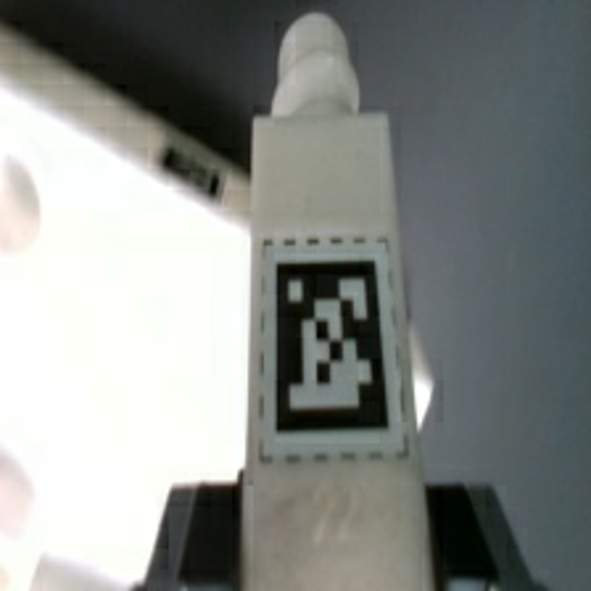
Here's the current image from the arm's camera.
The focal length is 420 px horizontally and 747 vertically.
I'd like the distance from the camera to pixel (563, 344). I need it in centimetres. 20.1 centimetres
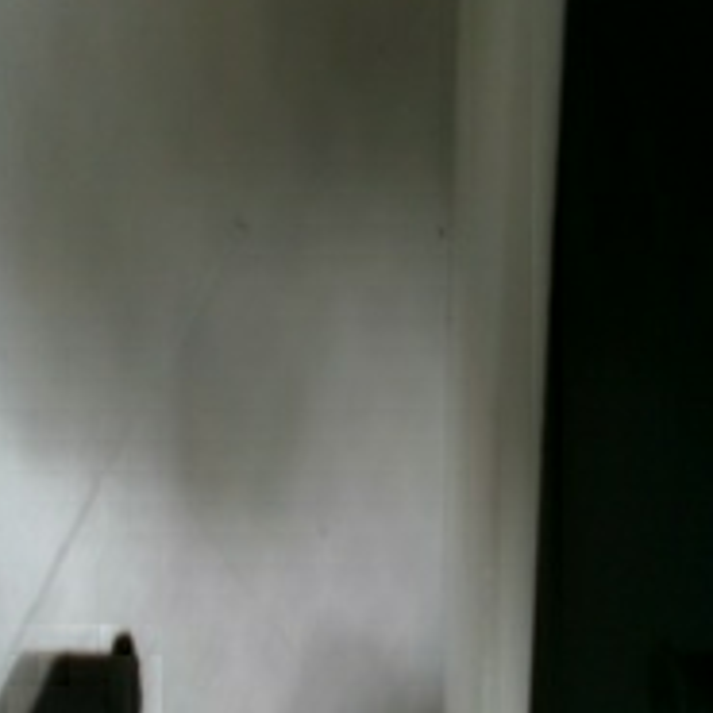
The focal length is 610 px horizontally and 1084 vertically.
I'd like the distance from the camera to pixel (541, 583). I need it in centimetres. 9.9 centimetres
